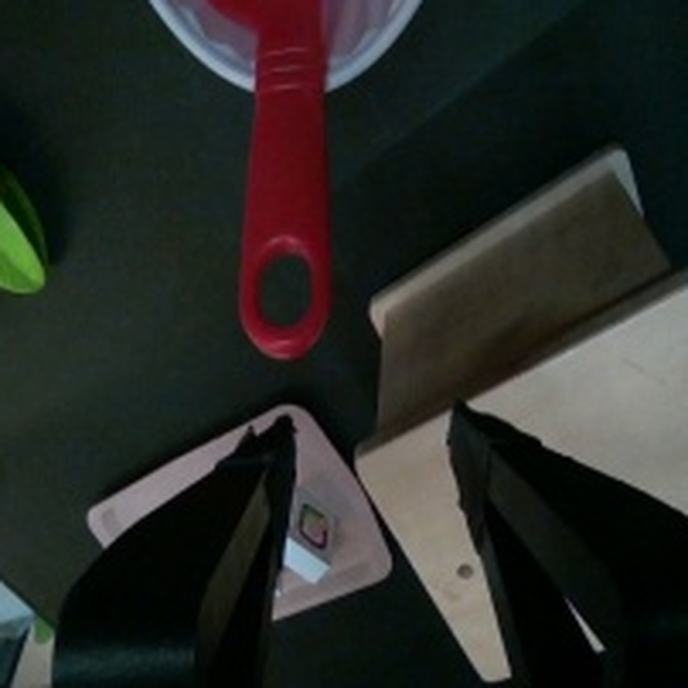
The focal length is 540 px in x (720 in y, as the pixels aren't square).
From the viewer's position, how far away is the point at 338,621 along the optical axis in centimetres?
46.6

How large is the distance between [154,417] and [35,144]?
15.4 cm

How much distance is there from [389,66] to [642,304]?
15.4 centimetres

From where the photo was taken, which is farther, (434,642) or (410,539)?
(434,642)

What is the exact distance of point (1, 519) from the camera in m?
0.46

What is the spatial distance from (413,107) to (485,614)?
201 millimetres

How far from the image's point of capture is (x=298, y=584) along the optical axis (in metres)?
0.44

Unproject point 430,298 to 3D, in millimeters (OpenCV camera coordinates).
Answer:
(47, -19, 293)

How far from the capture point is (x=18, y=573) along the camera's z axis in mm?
486

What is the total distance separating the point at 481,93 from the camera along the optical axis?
0.905ft

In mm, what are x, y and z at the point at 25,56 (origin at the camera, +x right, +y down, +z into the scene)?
(-171, -116, 290)

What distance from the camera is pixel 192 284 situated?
339 mm

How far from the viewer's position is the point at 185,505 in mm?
96

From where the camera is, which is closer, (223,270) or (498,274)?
(498,274)

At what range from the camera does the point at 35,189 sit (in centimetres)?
32.2

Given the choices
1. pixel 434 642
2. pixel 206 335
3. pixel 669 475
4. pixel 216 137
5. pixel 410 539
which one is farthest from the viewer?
pixel 434 642

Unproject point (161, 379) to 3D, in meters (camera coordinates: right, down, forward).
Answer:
(-0.127, 0.019, 0.373)

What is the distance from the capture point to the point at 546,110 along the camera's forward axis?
0.905ft

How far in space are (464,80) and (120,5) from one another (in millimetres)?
177

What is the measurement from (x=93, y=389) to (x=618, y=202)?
34.4 cm

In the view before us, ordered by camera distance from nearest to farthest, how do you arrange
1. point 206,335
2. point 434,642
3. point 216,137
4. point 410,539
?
point 410,539, point 216,137, point 206,335, point 434,642

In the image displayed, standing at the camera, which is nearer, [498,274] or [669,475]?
[669,475]

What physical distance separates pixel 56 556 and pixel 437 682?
0.36m
